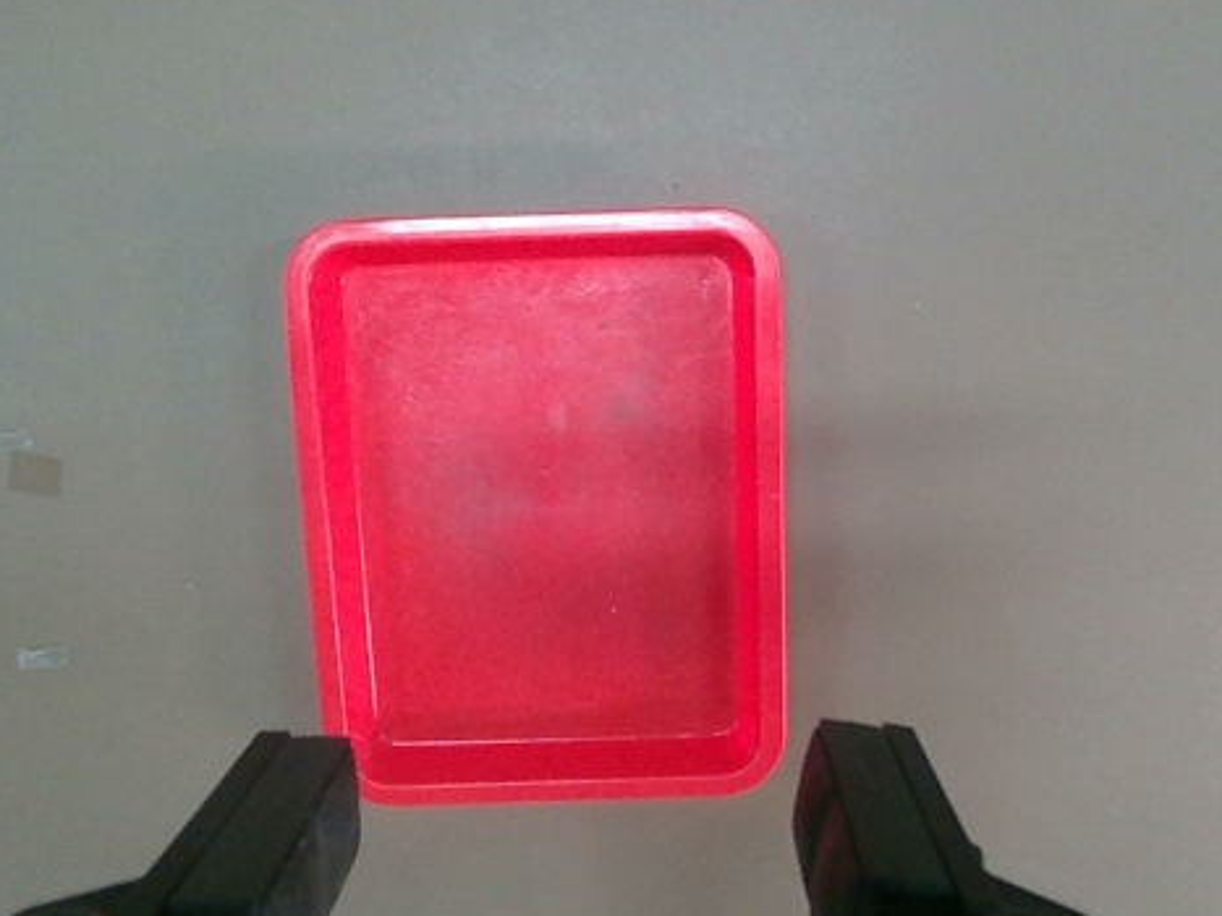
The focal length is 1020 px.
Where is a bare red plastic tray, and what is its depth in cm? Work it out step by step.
Position in the image: (542, 396)
Edge pixels: (531, 214), (549, 800)
Size in pixels = √((549 − 531)² + (800 − 214)²) = 586 px
Real size ≈ 33.2 cm
Distance = focal length × real size / size in pixels = 1020 × 33.2 / 586 = 57.8 cm
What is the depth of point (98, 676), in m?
0.603
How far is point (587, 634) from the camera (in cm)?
59.8
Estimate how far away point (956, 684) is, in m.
0.605
